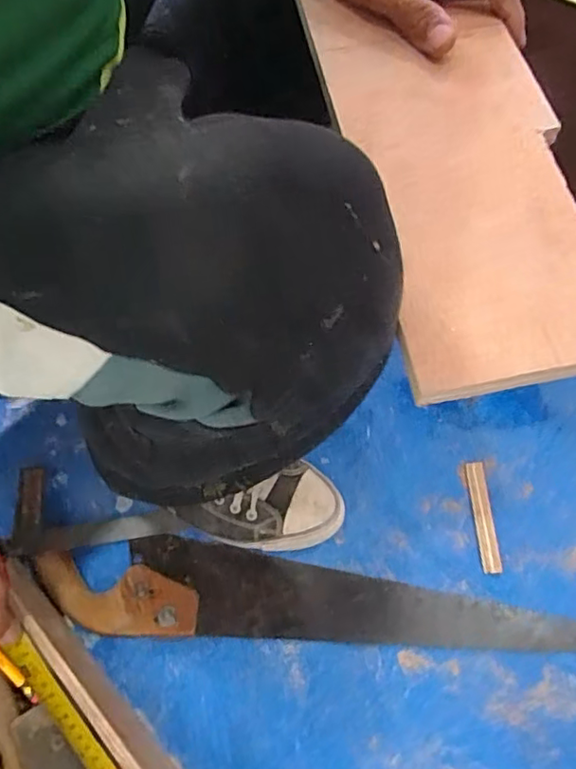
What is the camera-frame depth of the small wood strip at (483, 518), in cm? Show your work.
Opposite edges: (472, 461), (493, 575)
Real size across the view ≈ 12.8 cm
Size in pixels = √((493 − 472)² + (575 − 461)²) = 116 px
Focal length ≈ 570 px
Depth = focal length × real size ÷ size in pixels = 570 × 12.8 ÷ 116 = 62.9 cm
